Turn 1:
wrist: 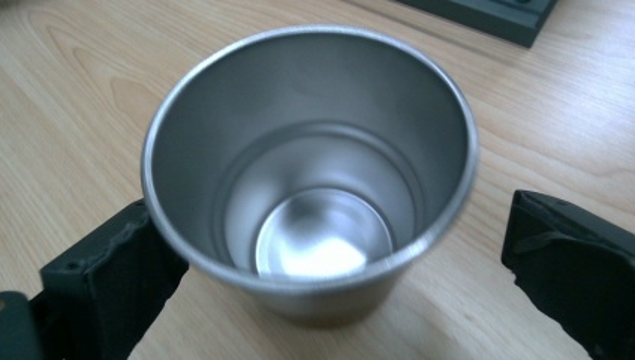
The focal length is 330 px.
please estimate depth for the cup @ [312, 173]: 14.3 cm
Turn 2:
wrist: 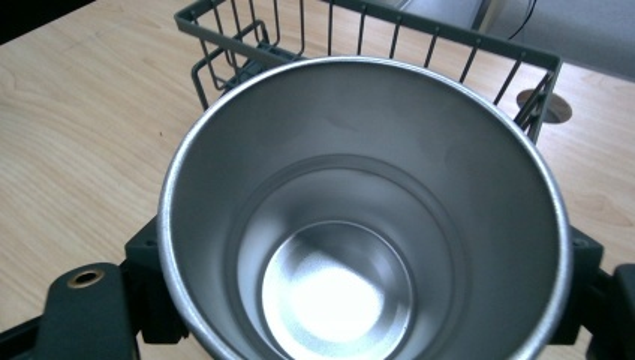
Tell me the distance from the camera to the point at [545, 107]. 16.6 cm
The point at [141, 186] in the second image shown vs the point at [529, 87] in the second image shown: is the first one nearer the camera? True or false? true
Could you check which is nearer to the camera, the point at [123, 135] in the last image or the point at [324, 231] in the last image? the point at [324, 231] in the last image
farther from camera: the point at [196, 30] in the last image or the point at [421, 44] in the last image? the point at [421, 44] in the last image
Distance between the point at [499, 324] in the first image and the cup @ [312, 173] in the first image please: 9.6 cm
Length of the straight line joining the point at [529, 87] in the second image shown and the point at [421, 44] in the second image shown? 12.2 cm
